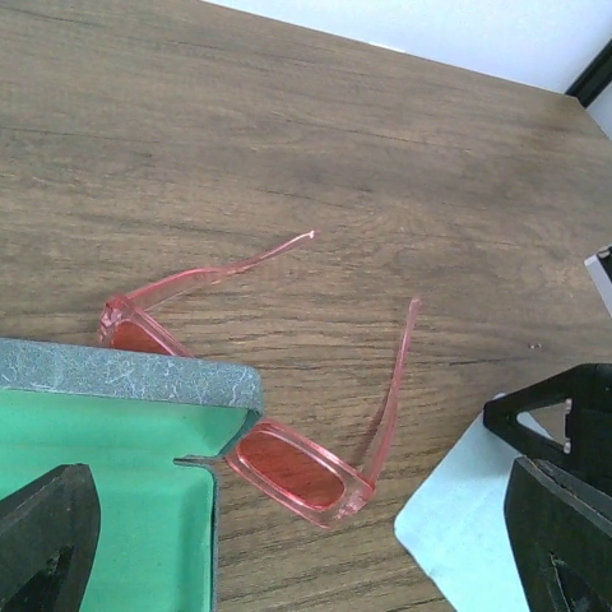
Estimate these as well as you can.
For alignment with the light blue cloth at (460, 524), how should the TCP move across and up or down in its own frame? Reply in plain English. To center the light blue cloth at (460, 524) on the tool axis, the gripper moves 3.3 inches right and 5.6 inches down.
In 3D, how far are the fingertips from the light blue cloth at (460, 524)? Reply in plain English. Straight-line range from the fingertips to the light blue cloth at (460, 524): 8.0 inches.
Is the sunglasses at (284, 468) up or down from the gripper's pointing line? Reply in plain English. To aim directly at the sunglasses at (284, 468), the end effector must shift, in its own frame, down.
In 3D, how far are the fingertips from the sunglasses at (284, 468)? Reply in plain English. Straight-line range from the fingertips to the sunglasses at (284, 468): 6.1 inches.
